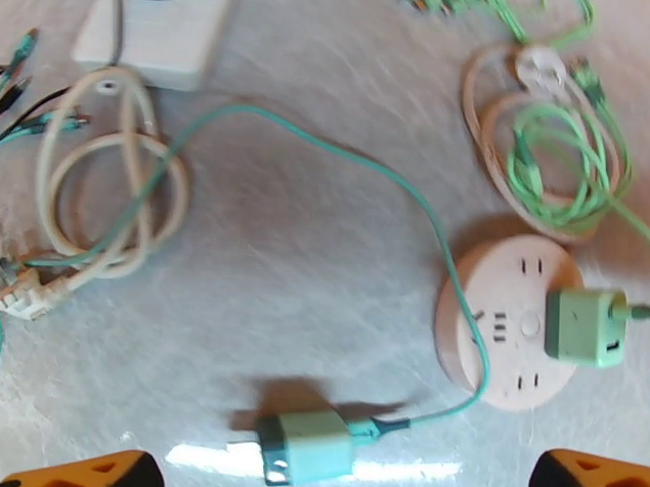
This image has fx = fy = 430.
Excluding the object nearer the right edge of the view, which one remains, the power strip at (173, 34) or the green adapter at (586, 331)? the power strip
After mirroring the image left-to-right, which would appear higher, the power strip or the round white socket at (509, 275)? the power strip
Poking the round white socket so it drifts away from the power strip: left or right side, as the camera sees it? left
